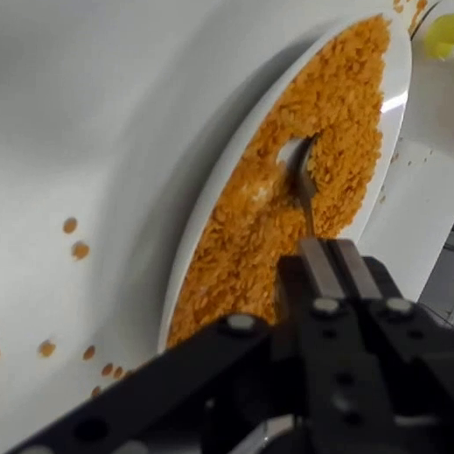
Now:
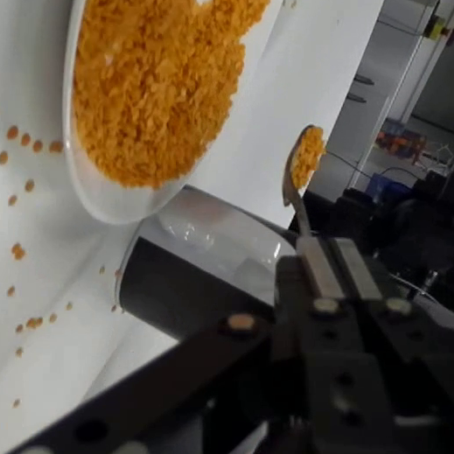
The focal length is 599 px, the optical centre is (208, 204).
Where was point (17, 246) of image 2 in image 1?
out of view
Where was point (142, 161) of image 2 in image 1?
hidden
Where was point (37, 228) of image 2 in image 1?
hidden
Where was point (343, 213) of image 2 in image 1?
hidden
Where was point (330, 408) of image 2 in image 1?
on the gripper
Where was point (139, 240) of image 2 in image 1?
hidden
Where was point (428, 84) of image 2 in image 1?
out of view
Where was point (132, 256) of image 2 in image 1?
out of view
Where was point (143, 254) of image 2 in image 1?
hidden
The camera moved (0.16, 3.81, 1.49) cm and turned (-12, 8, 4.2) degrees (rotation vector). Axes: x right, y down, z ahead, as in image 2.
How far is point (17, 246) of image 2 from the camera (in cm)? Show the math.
In image 1: out of view, so can't triangulate
Estimated depth ≈ 21.4 cm
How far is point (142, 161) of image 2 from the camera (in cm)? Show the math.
In image 1: hidden, so can't triangulate
Estimated depth ≈ 25.2 cm
